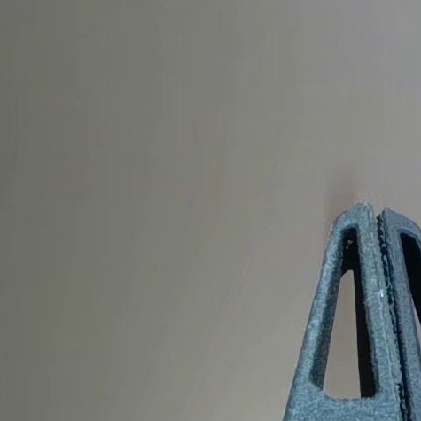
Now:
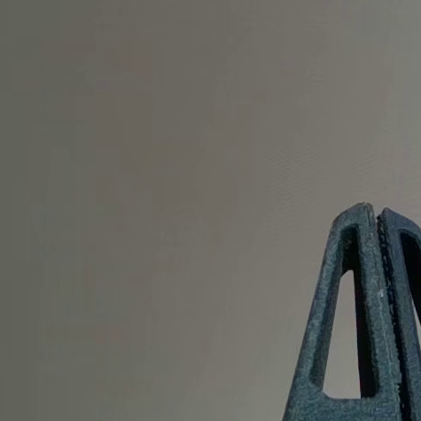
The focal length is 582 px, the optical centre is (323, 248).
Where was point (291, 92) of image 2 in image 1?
[49, 139]
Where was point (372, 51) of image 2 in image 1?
[120, 96]
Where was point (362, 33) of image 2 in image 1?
[105, 79]
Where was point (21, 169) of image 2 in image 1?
out of view
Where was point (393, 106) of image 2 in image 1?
[157, 148]
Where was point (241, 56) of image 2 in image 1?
out of view
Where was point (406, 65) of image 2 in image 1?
[158, 107]
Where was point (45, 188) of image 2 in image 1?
out of view
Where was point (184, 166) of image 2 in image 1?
out of view
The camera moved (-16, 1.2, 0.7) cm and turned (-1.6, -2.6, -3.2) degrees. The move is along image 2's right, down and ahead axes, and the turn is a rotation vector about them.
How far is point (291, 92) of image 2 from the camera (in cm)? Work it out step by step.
Match in image 1: (49, 139)
Lens distortion: small
Without the rotation = (49, 139) rotated by (1.6, 2.6, 3.2) degrees = (86, 110)
Shift in x = 86 − 291 = -205 px
Pixels from centre = 86 − 323 = -237 px
Depth = (focal length × move right − pixels from centre × move ahead) / shift = (582 × (-16) − (-237) × 0.7) / (-205) = (-9312 − (-165.9)) / (-205) = -9146.1 / (-205) = 44.6 cm
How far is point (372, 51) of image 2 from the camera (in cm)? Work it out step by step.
Match in image 1: (120, 96)
Lens distortion: small
Without the rotation = (120, 96) rotated by (1.6, 2.6, 3.2) degrees = (157, 70)
Shift in x = 157 − 372 = -215 px
Pixels from centre = 157 − 323 = -166 px
Depth = (focal length × move right − pixels from centre × move ahead) / shift = (582 × (-16) − (-166) × 0.7) / (-215) = (-9312 − (-116.2)) / (-215) = -9195.8 / (-215) = 42.8 cm
